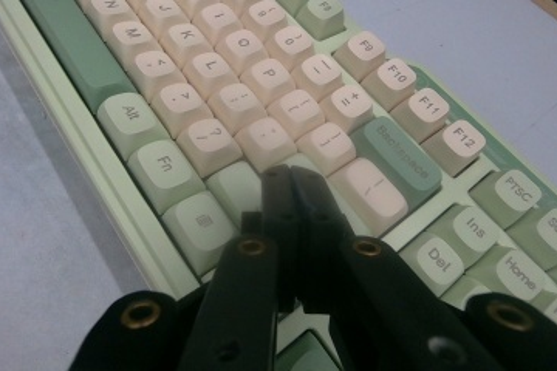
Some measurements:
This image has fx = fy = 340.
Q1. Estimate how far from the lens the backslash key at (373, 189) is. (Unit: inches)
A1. approximately 4.6 in

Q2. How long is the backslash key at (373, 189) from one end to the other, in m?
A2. approximately 0.026 m

